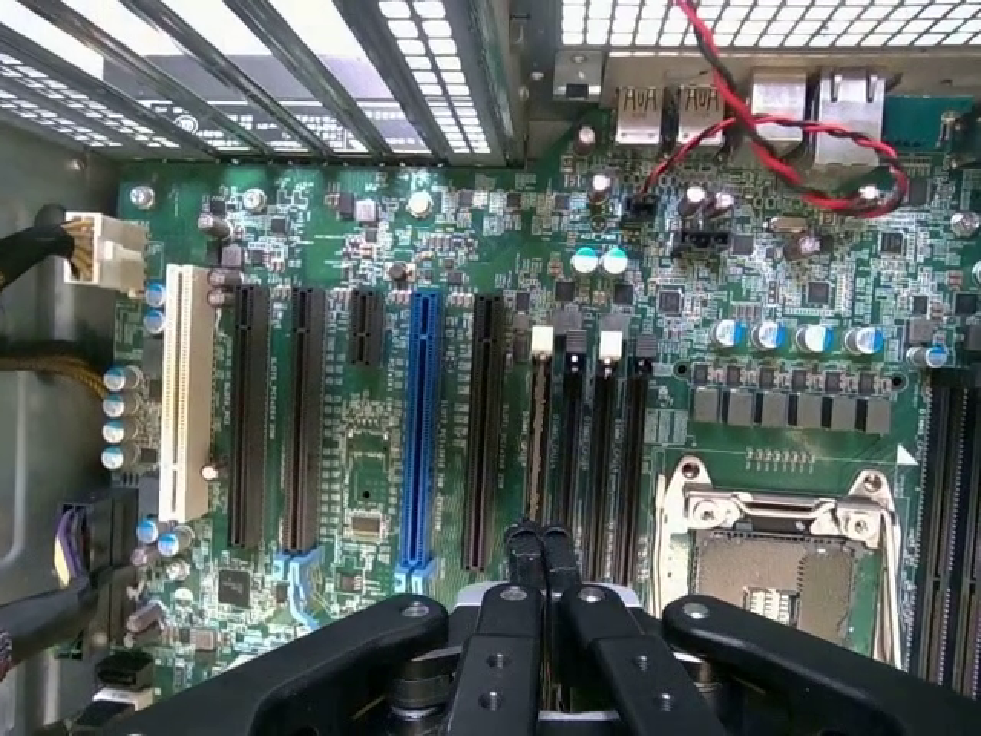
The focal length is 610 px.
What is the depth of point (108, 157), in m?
0.21
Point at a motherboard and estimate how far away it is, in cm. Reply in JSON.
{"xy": [396, 361], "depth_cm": 20.5}
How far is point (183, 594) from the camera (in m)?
0.22
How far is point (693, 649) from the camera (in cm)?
9.7
